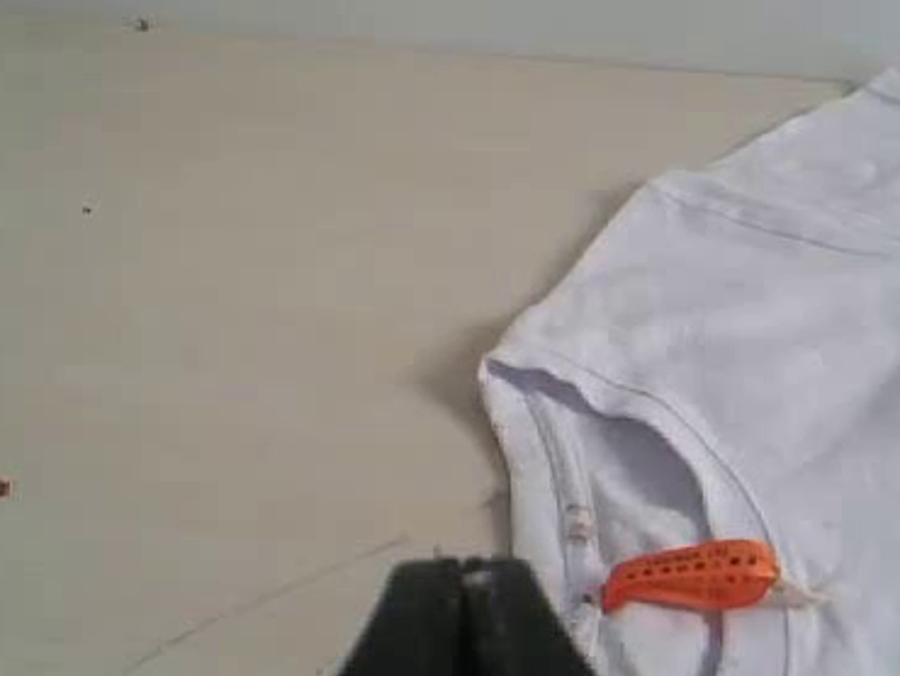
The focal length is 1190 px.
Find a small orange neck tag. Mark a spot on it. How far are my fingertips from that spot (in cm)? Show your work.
Where the fingertips would meet: pixel (465, 649), depth ≈ 12.0 cm
Small orange neck tag: pixel (709, 577), depth ≈ 33.6 cm
Forward = object depth - fingertip depth = 33.6 - 12.0 = 21.6 cm
Right of the fingertips ≈ 7.1 cm
Down from the fingertips ≈ 3.7 cm
Total distance = √(forward² + right² + down²) = √(21.6² + 7.1² + 3.7²) = 23.0 cm
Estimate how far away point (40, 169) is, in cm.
54.6
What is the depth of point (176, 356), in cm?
43.5
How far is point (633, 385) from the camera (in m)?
0.433
